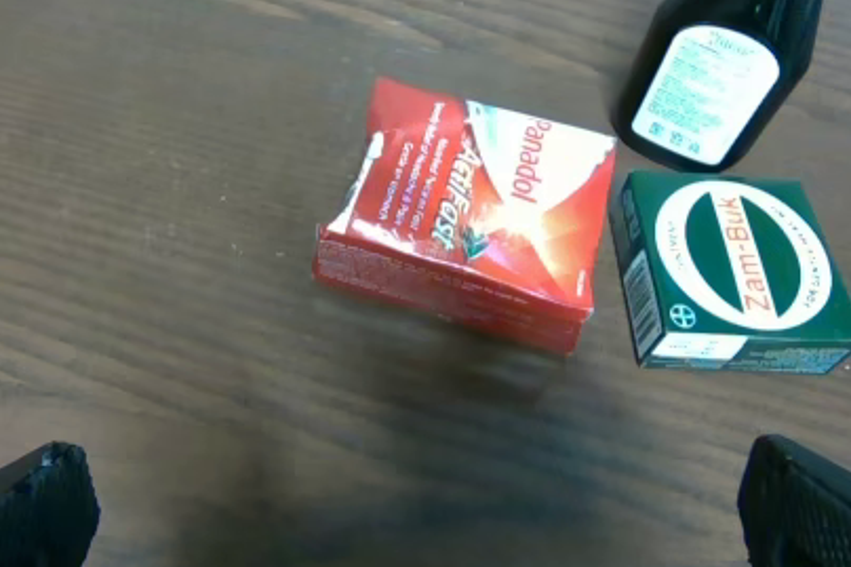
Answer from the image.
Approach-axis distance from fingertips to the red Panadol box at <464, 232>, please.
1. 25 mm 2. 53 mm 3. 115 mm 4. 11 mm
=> 3
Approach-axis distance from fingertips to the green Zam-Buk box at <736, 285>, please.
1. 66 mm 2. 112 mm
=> 2
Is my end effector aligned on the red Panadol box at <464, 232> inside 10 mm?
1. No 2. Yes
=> 1
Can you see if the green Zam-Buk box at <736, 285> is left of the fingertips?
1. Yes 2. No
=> 2
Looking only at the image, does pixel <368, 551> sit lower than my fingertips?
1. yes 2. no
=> 1
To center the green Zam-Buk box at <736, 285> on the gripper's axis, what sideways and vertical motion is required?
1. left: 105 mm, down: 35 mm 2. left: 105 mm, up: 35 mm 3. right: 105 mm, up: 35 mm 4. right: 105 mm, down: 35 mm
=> 4
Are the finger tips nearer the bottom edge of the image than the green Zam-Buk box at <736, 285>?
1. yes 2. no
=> 1
